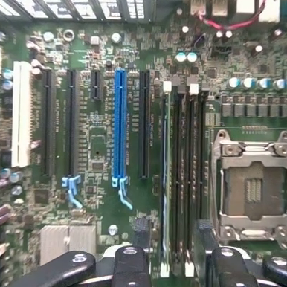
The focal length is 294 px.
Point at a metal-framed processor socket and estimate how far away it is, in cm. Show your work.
Pixel: (251, 191)
Edges: (255, 239), (258, 141)
Size in pixels = √((258 − 255)² + (239 − 141)²) = 98 px
Physical size ≈ 8.5 cm
Depth = focal length × physical size ÷ size in pixels = 294 × 8.5 ÷ 98 = 25.5 cm
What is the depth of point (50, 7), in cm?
22.8
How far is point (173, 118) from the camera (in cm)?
25.3
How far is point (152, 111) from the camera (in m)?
0.26
